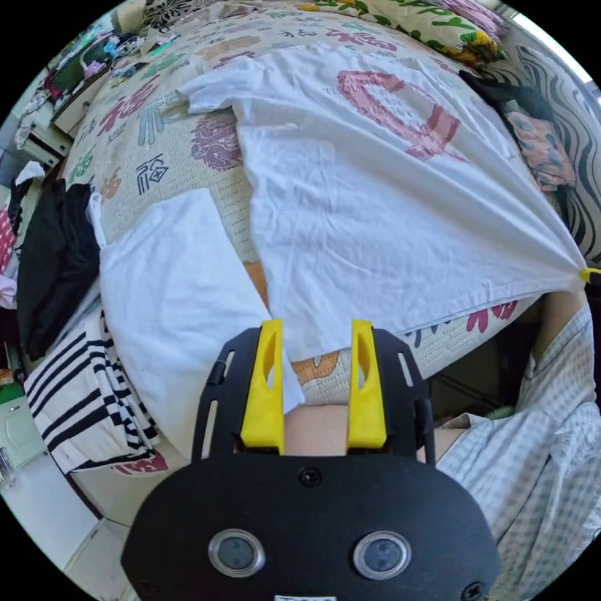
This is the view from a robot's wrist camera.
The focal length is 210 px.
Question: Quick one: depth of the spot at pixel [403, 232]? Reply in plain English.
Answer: 0.228 meters.

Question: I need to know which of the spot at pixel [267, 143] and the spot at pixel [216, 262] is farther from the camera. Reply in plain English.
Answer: The spot at pixel [267, 143], it's more distant.

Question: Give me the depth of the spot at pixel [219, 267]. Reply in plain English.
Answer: About 0.181 meters from the camera.

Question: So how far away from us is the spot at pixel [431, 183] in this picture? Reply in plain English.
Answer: That's 0.234 meters.

